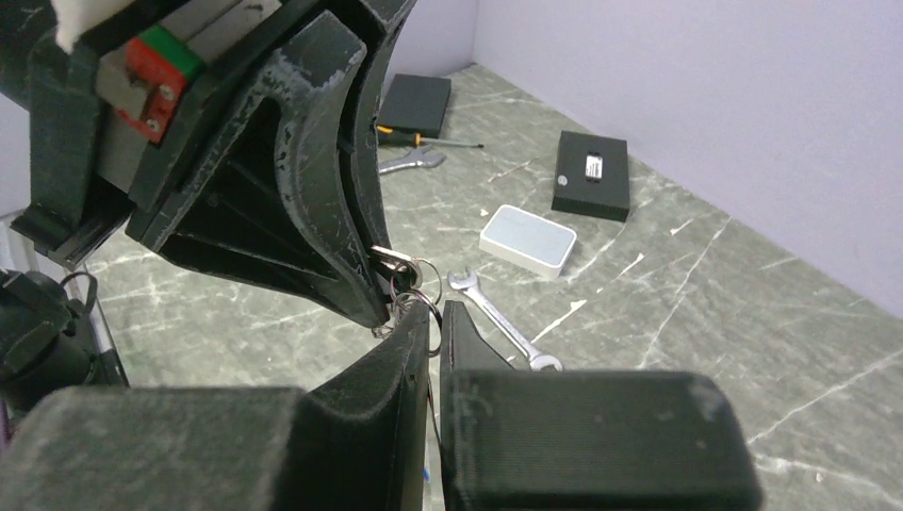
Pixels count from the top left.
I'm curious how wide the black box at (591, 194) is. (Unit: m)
Just about 0.099 metres.
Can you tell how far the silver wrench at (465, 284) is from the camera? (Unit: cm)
Depth: 53.5 centimetres.
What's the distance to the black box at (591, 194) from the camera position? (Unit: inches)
The black box at (591, 194) sits about 24.2 inches away.
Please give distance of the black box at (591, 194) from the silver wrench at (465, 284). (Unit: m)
roughly 0.220 metres
